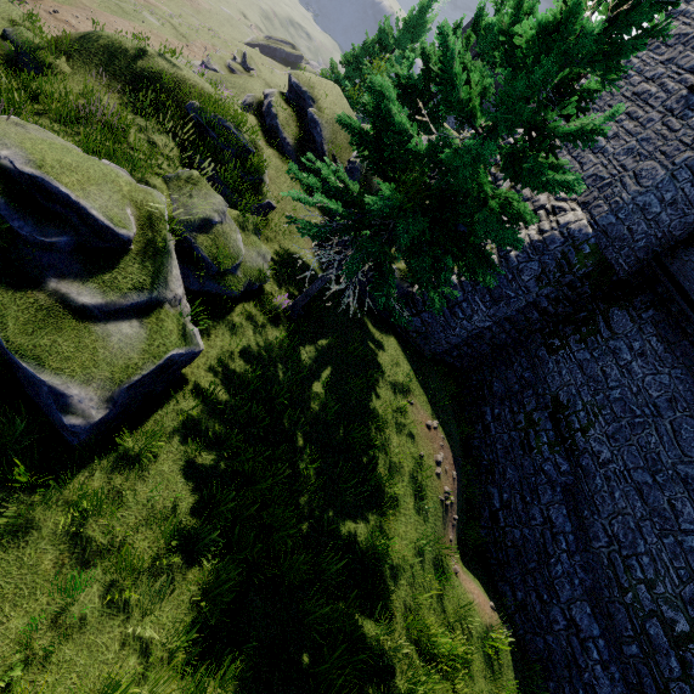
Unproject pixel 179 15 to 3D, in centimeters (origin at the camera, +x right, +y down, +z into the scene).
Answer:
(-2272, -4499, 5110)

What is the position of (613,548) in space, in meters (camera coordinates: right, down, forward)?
(8.81, 6.65, 13.10)

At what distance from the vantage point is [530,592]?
44.9 ft

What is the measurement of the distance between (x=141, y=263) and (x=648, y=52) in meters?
21.9

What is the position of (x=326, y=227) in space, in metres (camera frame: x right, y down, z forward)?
(-0.51, -2.96, 9.52)

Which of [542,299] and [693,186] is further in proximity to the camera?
[542,299]

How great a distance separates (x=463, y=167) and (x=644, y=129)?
12.6m

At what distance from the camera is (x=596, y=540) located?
533 inches

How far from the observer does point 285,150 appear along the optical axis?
19.4 metres

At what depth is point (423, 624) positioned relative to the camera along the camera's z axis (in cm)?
902

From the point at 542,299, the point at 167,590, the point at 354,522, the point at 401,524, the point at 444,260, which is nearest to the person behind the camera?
the point at 167,590

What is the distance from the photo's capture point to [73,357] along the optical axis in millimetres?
6956

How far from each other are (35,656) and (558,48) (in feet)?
39.5

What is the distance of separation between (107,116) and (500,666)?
19.0 meters

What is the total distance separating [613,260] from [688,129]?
4790 millimetres

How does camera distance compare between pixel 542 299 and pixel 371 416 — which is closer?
pixel 371 416

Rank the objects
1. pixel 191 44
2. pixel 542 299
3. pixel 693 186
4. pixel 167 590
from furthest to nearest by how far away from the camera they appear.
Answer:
pixel 191 44 → pixel 542 299 → pixel 693 186 → pixel 167 590

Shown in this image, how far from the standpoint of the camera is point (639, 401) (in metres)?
14.0

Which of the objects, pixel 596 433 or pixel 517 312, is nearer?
pixel 596 433

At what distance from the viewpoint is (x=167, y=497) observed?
7.73 m

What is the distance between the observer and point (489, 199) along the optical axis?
9.16 metres

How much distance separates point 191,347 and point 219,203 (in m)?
4.80

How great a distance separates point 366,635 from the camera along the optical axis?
8307mm
